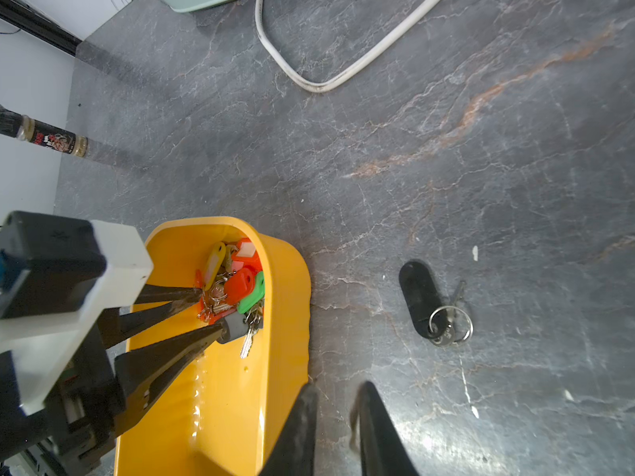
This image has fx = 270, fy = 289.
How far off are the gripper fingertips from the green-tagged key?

6.4 inches

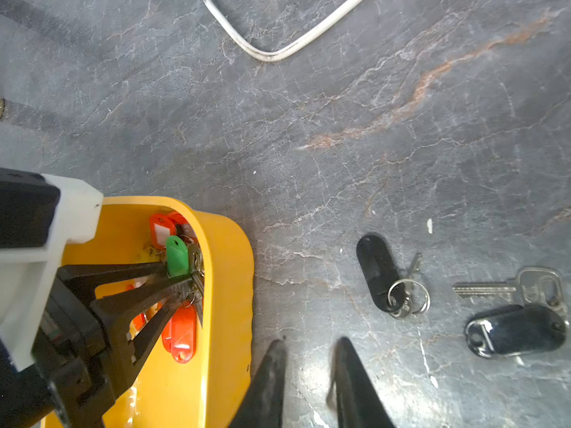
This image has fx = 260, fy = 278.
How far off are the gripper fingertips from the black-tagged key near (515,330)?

5.1 inches

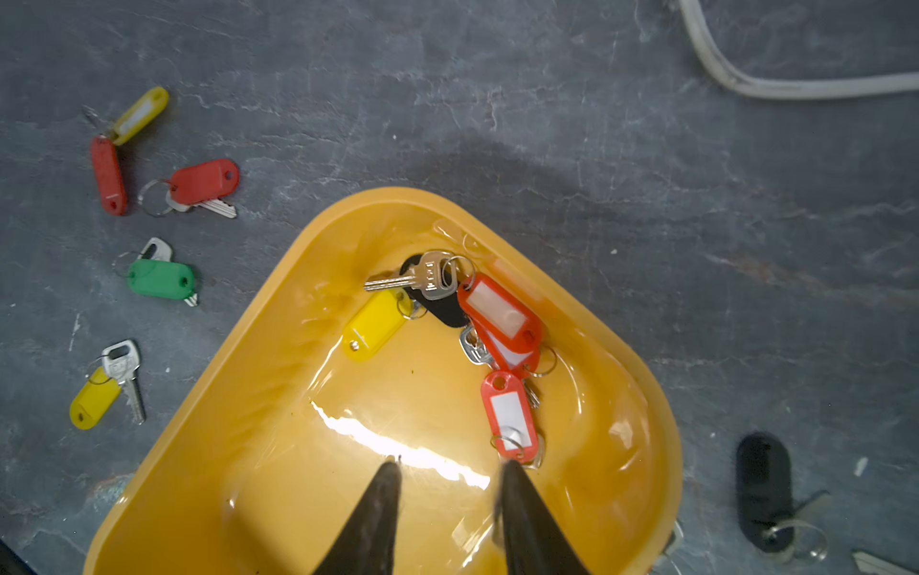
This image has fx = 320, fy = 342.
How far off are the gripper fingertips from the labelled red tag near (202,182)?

8.9 inches

